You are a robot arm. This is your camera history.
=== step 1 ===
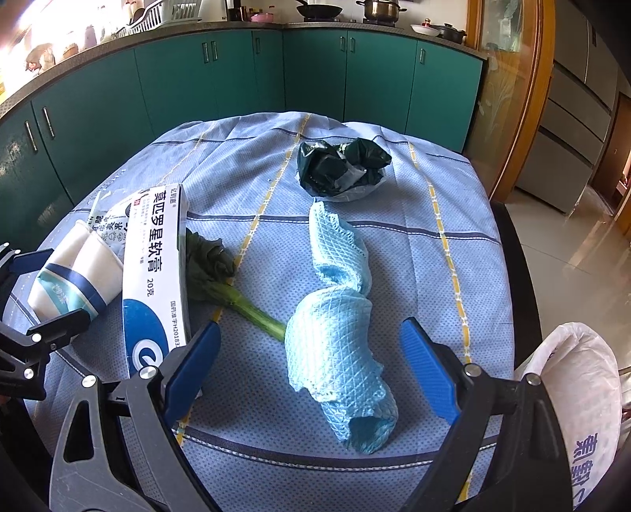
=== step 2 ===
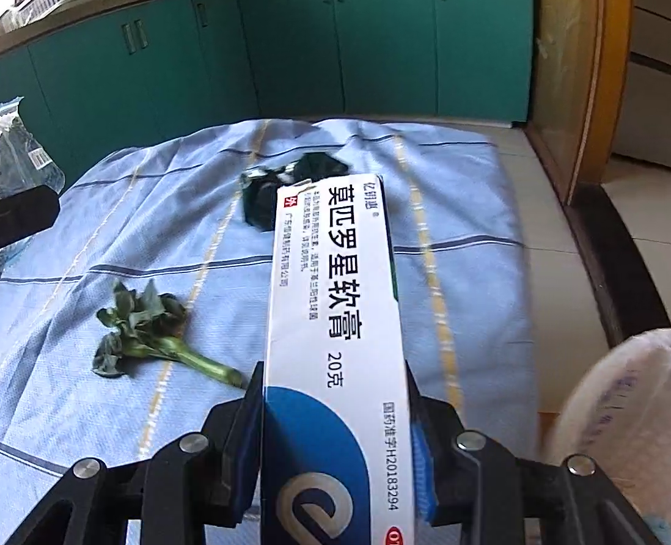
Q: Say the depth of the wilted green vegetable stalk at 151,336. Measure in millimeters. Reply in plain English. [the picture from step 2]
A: Relative to the camera, the wilted green vegetable stalk at 151,336 sits at a depth of 206 mm.
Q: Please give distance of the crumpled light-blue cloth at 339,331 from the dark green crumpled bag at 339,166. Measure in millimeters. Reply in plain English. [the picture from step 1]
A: From the crumpled light-blue cloth at 339,331 to the dark green crumpled bag at 339,166 it is 129 mm.
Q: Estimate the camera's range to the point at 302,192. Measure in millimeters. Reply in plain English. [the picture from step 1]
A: Looking through the camera, the point at 302,192 is about 223 mm away.
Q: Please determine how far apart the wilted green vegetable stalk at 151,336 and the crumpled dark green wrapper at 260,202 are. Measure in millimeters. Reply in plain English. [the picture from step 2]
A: Taking depth into account, the wilted green vegetable stalk at 151,336 and the crumpled dark green wrapper at 260,202 are 114 mm apart.
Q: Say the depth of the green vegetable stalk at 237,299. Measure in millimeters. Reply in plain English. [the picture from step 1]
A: The green vegetable stalk at 237,299 sits 144 mm from the camera.
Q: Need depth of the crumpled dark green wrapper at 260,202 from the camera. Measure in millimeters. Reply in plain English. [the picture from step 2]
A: The distance between the lens and the crumpled dark green wrapper at 260,202 is 249 mm.
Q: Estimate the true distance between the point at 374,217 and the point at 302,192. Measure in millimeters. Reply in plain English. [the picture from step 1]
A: A straight line from the point at 374,217 to the point at 302,192 would be 72 mm long.
